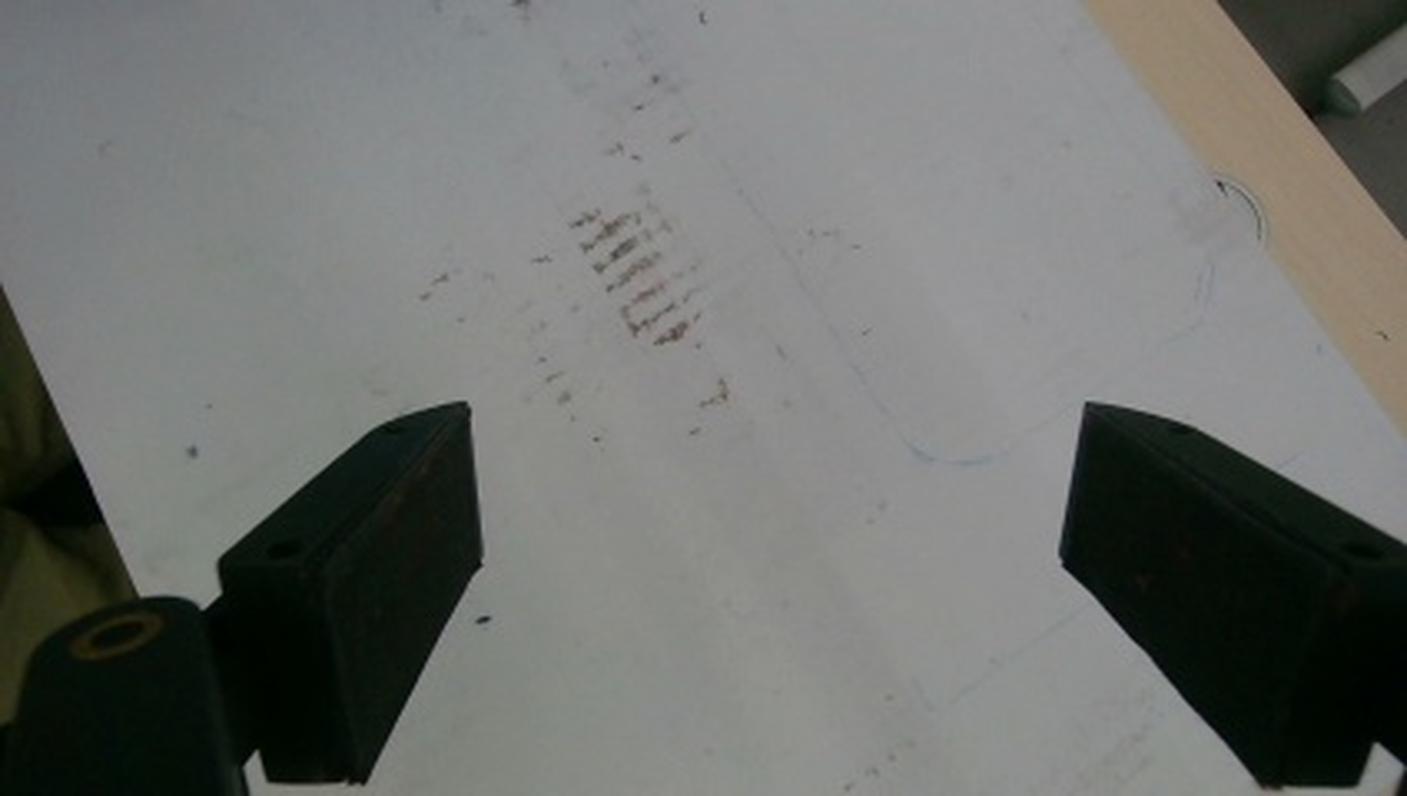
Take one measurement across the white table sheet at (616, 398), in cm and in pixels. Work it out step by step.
Physical span: about 58.0 cm
Endpoints: (58, 398), (1375, 398)
Apparent span = 1375 - 58 = 1317 px
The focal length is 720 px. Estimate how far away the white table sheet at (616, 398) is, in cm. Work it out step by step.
Distance = focal length * physical span / apparent span = 720 * 58.0 / 1317 = 31.7 cm
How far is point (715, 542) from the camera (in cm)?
30.1
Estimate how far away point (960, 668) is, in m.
0.297
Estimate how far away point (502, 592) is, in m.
0.293
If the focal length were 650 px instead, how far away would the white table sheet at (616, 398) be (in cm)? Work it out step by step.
Distance = focal length * physical span / apparent span = 650 * 58.0 / 1317 = 28.6 cm
